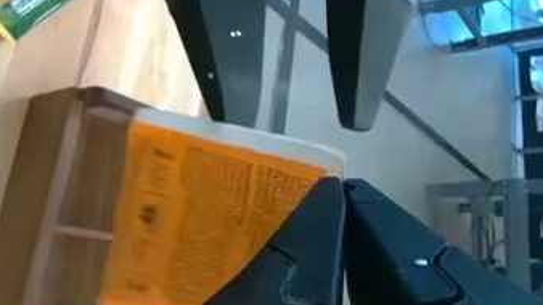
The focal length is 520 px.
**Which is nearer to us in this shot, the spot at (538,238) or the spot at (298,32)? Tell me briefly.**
That would be the spot at (298,32).

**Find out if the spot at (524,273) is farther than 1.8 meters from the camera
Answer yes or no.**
yes

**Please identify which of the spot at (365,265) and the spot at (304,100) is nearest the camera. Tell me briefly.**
The spot at (365,265) sits closer.

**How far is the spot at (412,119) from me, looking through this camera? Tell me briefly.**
Its depth is about 2.96 meters.

